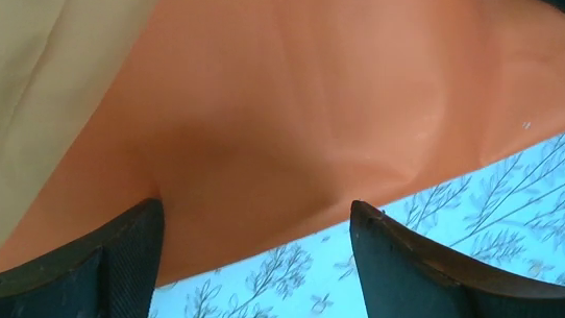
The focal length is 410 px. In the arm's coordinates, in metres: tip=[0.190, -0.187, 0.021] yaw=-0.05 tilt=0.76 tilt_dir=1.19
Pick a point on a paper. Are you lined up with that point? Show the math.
Paper: at (319, 93)
Going straight down, the gripper lands at: (245, 198)
Offset right in the picture: about 0.030 m
Offset up in the picture: about 0.042 m
Picture right, in the arm's axes = (cos(yaw), sin(yaw)) = (cos(-0.05), sin(-0.05)) = (0.999, -0.050)
Picture up, in the arm's axes = (-sin(yaw), cos(yaw)) = (0.050, 0.999)
Move = offset right * picture right + offset up * picture up = 0.030 * (0.999, -0.050) + 0.042 * (0.050, 0.999) = (0.032, 0.040) m
Target = tip + move = (0.190, -0.187) + (0.032, 0.040) = (0.222, -0.147) m
Length of the move = sqrt(0.032^2 + 0.040^2) = 0.051 m
Lined up (within 0.02 m)? 0.051 >= 0.02, so no
